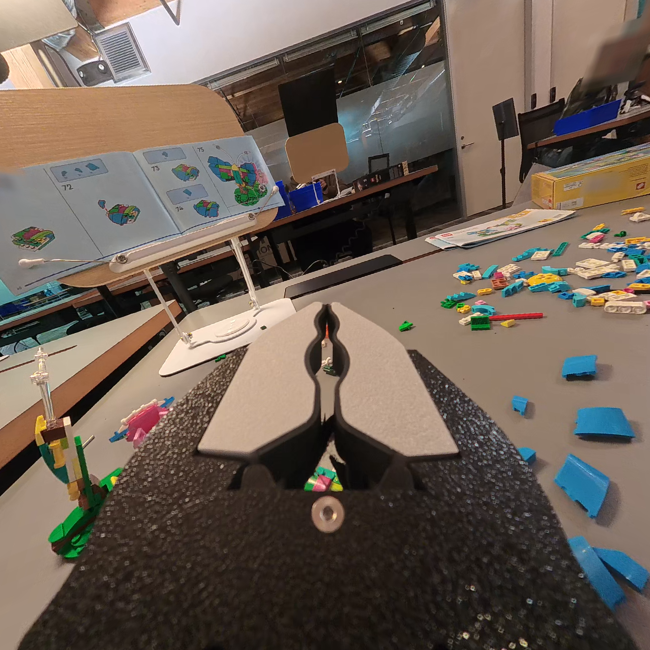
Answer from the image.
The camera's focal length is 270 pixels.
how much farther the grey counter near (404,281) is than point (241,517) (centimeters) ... 40.1
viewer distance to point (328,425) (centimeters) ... 21.0
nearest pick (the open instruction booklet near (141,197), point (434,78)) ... open instruction booklet near (141,197)
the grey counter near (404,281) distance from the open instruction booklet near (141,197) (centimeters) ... 40.2
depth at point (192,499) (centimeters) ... 5.5
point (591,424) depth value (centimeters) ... 15.1
